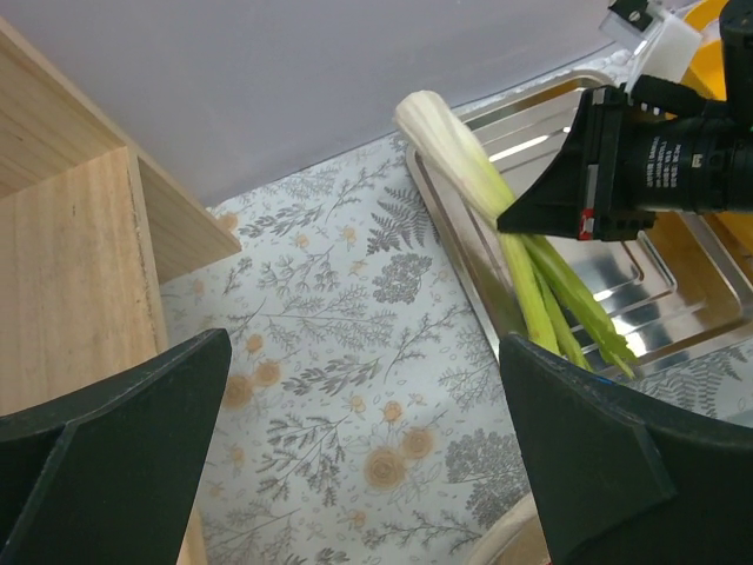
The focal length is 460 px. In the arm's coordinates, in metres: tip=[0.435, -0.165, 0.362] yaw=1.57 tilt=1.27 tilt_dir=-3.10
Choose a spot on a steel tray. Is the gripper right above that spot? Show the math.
Steel tray: at (673, 287)
Spot straight below the gripper: (417, 432)
Error right in the image ≈ 0.261 m
Error up in the image ≈ 0.133 m
Image right, in the arm's axes = (cos(yaw), sin(yaw)) = (cos(1.57), sin(1.57)) = (0.001, 1.000)
Image up, in the arm's axes = (-sin(yaw), cos(yaw)) = (-1.000, 0.001)
Move = error right × image right + error up × image up = 0.261 × (0.001, 1.000) + 0.133 × (-1.000, 0.001) = (-0.133, 0.261) m
New position = tip + move = (0.435, -0.165) + (-0.133, 0.261) = (0.302, 0.096) m
Length of the move = √((-0.133)² + 0.261²) = 0.293 m
Lined up (within 0.02 m)? 0.293 ≥ 0.02, so no
